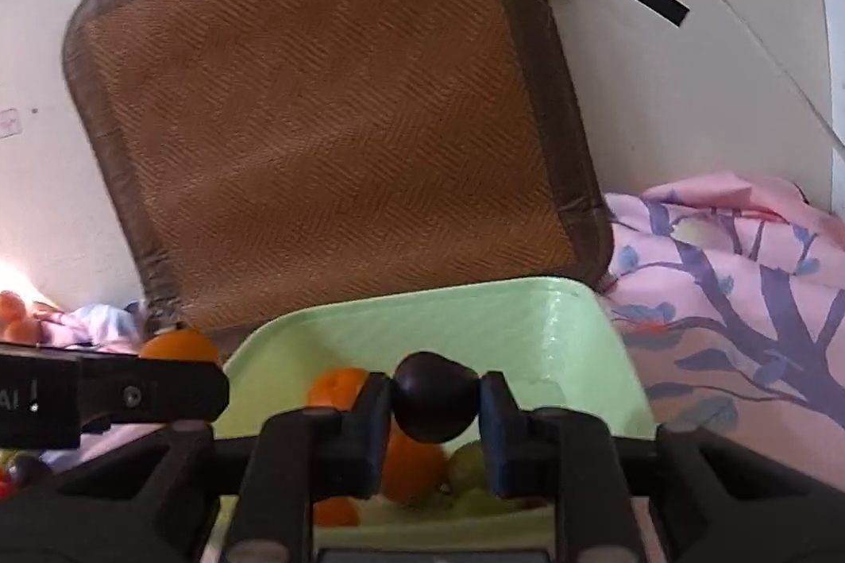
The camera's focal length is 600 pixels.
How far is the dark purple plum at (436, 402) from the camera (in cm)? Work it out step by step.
Physical size ≈ 2.1 cm
Edges: (436, 354), (436, 443)
Apparent size = 443 - 354 = 89 px
Distance from the camera = focal length * physical size / apparent size = 600 * 2.1 / 89 = 14.2 cm
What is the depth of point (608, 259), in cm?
41.7
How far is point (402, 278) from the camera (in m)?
0.448
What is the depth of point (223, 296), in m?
0.471
